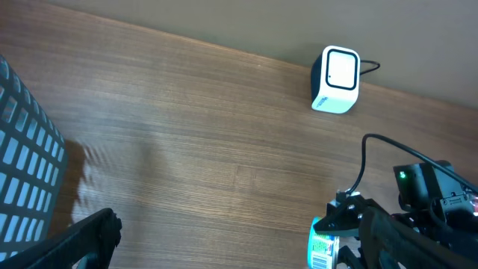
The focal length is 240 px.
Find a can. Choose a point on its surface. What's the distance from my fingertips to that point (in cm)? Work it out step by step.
Where the fingertips would meet: pixel (237, 220), depth: about 9.5 cm
Can: pixel (321, 243), depth: about 32.0 cm
Forward = object depth - fingertip depth = 32.0 - 9.5 = 22.5 cm
Right of the fingertips: about 11.0 cm
Down from the fingertips: about 11.0 cm
Total distance = sqrt(forward^2 + right^2 + down^2) = sqrt(22.5^2 + 11.0^2 + 11.0^2) = 27.4 cm
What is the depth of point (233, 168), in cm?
45.7
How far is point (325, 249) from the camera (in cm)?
31.8
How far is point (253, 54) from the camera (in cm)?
58.0
